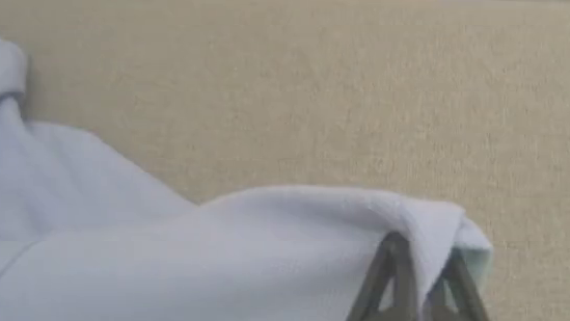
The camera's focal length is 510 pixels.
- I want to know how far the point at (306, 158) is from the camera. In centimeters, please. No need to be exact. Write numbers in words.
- Thirty-four centimetres.
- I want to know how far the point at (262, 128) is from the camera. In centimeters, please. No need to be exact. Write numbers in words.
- Thirty-six centimetres.
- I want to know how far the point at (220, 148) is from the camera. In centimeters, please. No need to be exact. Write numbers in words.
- Thirty-six centimetres.
